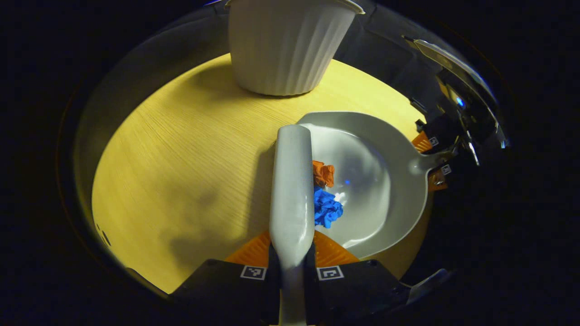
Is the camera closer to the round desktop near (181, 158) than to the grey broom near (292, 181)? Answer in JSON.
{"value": false}
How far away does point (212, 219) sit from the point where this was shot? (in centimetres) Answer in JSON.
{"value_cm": 14.5}
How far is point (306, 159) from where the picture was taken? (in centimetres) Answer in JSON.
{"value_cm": 13.6}
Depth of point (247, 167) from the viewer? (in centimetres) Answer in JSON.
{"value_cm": 17.8}
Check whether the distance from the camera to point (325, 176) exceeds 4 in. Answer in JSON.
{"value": true}
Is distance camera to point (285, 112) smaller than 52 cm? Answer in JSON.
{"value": true}
